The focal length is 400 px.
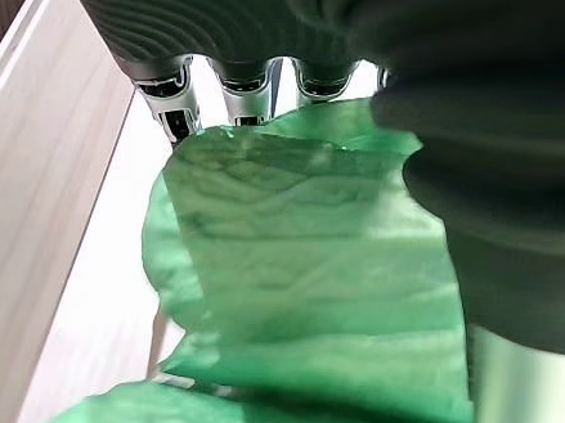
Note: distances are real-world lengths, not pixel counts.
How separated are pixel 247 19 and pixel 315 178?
0.162 ft

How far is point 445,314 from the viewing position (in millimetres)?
104

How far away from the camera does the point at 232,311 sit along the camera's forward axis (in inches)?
4.38

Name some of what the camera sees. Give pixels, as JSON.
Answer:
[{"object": "leaves", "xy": [301, 268]}]

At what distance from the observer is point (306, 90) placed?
5.02 inches

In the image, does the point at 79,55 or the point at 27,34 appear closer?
the point at 27,34

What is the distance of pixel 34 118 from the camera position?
0.128 metres

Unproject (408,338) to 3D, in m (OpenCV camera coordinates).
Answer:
(0.033, 0.034, 0.103)

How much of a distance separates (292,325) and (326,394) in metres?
0.020

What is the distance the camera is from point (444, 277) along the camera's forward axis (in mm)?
106

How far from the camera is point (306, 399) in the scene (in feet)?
0.332

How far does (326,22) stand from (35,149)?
0.342 feet

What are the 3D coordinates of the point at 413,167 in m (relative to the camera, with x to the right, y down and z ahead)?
(0.020, -0.006, 0.062)

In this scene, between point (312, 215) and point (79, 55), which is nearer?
point (312, 215)

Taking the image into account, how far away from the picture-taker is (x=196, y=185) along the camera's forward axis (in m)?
0.123

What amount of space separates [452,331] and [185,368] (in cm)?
7.2

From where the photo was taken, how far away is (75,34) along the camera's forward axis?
146mm
